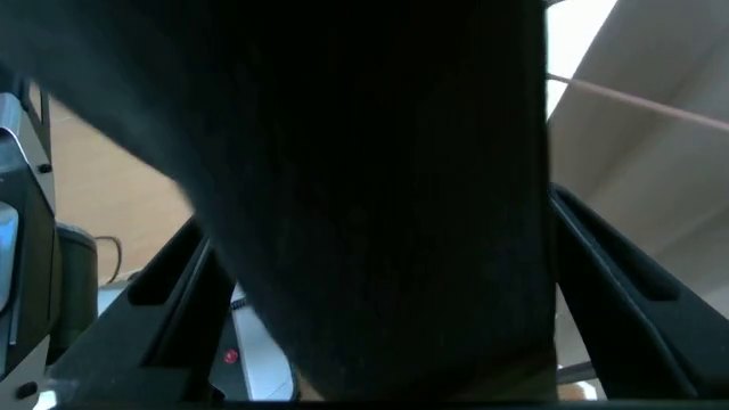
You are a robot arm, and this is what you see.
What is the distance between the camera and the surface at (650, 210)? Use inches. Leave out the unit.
24
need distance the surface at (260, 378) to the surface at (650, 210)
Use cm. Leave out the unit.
84
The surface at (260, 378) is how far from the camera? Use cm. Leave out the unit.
82
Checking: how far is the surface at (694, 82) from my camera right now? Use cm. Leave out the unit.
48
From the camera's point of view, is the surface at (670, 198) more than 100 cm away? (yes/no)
No.
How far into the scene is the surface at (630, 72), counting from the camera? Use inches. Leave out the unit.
22
